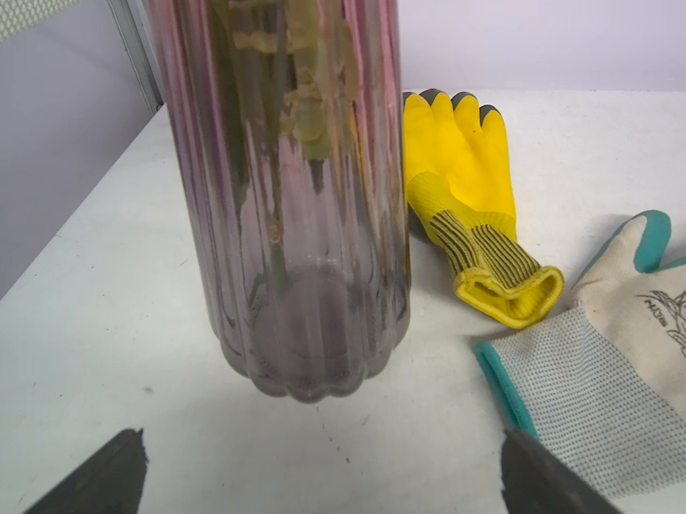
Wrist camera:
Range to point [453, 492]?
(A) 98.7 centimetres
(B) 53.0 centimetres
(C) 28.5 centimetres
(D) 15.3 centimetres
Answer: (D) 15.3 centimetres
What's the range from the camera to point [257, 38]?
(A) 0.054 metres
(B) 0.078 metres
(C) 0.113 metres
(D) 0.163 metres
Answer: (B) 0.078 metres
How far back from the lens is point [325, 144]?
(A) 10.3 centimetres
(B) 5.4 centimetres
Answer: (A) 10.3 centimetres
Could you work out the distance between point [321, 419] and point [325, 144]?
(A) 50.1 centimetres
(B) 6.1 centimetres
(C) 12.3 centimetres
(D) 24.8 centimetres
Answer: (C) 12.3 centimetres
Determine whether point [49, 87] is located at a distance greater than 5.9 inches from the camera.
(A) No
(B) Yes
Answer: (B) Yes
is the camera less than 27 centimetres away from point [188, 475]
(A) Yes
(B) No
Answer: (A) Yes
